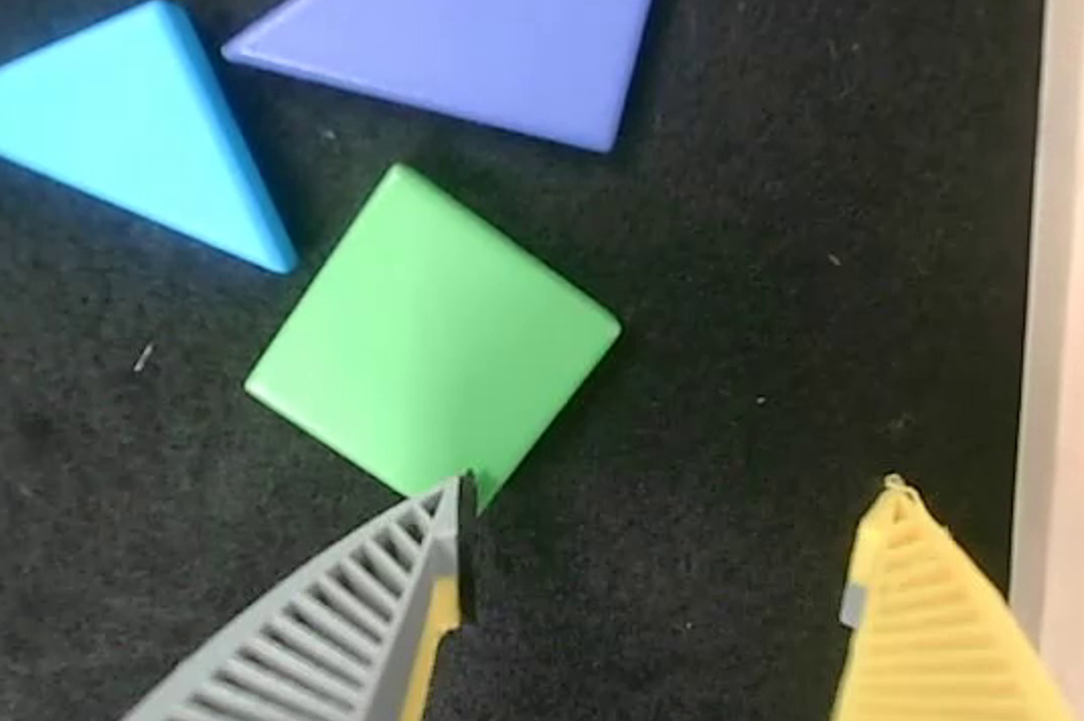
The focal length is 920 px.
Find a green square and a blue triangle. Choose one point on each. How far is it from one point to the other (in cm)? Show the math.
Green square: at (428, 339), depth ~ 11.6 cm
Blue triangle: at (130, 126), depth ~ 10.8 cm
Offset across the image ~ 4.2 cm
Depth offset = 11.6 - 10.8 = 0.8 cm
Straight-line distance = sqrt(offset across the image**2 + depth offset**2) = sqrt(4.2**2 + 0.8**2) = 4.3 cm
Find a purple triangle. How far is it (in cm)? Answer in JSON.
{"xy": [493, 5], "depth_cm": 10.5}
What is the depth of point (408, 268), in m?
0.114
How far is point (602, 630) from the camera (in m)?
0.138
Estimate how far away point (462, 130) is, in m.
0.117
